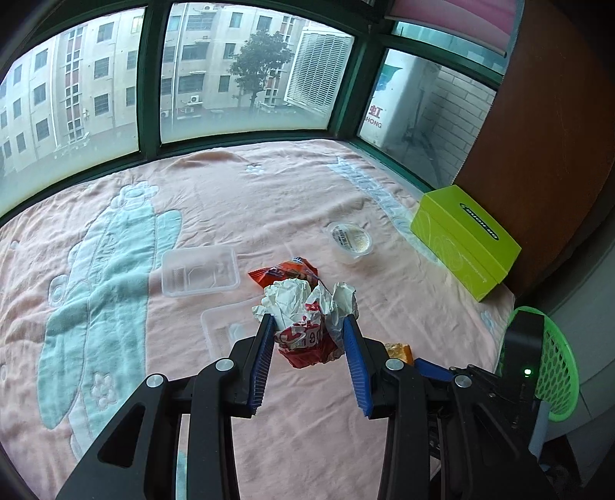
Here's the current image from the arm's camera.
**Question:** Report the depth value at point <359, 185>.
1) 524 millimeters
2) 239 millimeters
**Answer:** 1) 524 millimeters

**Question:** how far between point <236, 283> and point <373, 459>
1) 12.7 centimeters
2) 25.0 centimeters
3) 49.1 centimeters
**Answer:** 2) 25.0 centimeters

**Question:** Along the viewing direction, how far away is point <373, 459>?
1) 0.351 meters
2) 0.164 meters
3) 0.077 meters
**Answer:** 2) 0.164 meters

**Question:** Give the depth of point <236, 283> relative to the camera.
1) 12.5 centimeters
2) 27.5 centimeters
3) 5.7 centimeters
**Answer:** 2) 27.5 centimeters

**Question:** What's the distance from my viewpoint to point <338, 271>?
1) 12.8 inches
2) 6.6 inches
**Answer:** 1) 12.8 inches

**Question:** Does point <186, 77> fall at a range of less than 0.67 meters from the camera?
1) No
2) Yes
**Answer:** 2) Yes

